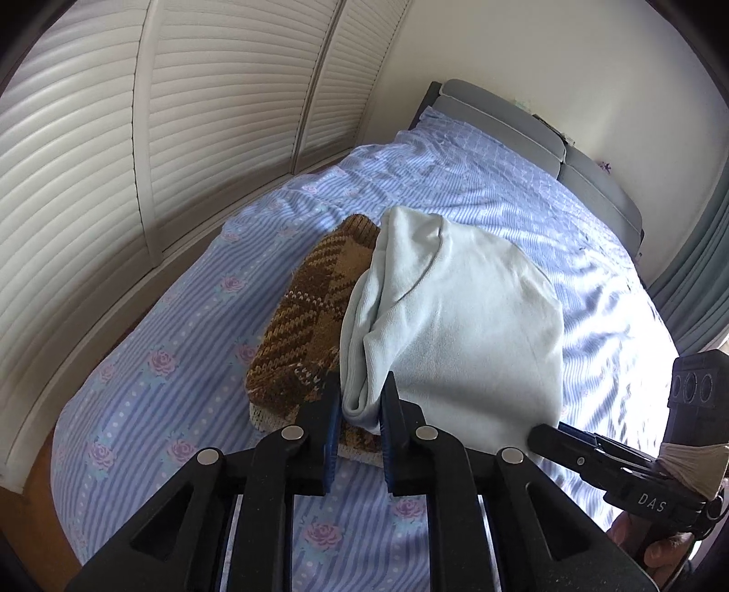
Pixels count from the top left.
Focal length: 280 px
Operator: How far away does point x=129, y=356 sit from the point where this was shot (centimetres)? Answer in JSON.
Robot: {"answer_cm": 15.4}
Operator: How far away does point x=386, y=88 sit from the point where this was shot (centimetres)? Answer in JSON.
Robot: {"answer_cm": 157.0}
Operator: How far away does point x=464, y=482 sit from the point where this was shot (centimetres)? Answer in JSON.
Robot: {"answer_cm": 5.3}
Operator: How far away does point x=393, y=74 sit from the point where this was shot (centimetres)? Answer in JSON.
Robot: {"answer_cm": 148.4}
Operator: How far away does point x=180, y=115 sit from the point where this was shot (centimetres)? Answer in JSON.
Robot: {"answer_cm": 50.6}
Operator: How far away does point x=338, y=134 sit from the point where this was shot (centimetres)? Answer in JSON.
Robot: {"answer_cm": 156.1}
